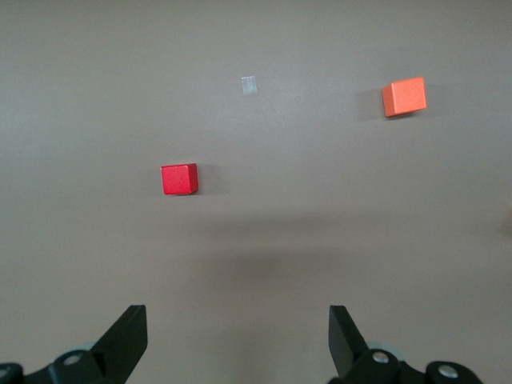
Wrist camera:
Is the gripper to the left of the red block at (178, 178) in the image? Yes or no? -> No.
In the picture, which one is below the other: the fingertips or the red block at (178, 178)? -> The fingertips.
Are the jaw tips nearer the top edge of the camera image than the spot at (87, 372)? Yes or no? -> Yes.
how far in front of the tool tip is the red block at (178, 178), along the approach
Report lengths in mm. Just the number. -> 372
